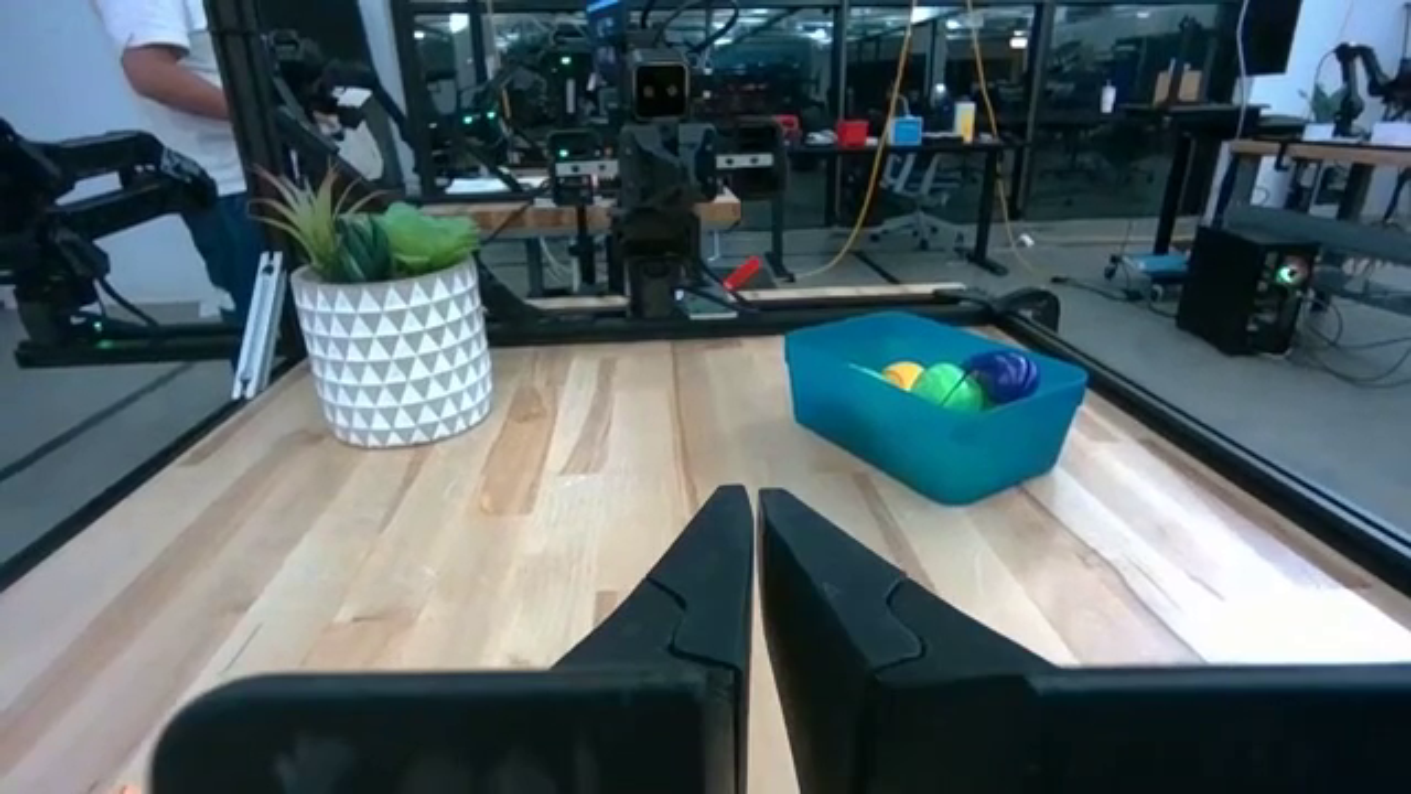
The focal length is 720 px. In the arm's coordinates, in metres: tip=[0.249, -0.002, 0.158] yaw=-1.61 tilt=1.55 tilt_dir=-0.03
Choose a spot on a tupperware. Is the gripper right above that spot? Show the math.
Tupperware: at (938, 451)
Going straight down, the gripper lands: below the image
Error right in the image: about 0.126 m
Error up in the image: about 0.295 m
Image right, in the arm's axes = (cos(yaw), sin(yaw)) = (cos(-1.61), sin(-1.61)) = (-0.039, -0.999)
Image up, in the arm's axes = (-sin(yaw), cos(yaw)) = (0.999, -0.039)
Move = error right * image right + error up * image up = 0.126 * (-0.039, -0.999) + 0.295 * (0.999, -0.039) = (0.290, -0.137) m
Target = tip + move = (0.249, -0.002) + (0.290, -0.137) = (0.539, -0.139) m
Length of the move = sqrt(0.290^2 + (-0.137)^2) = 0.321 m
Lined up (within 0.02 m)? 0.321 >= 0.02, so no
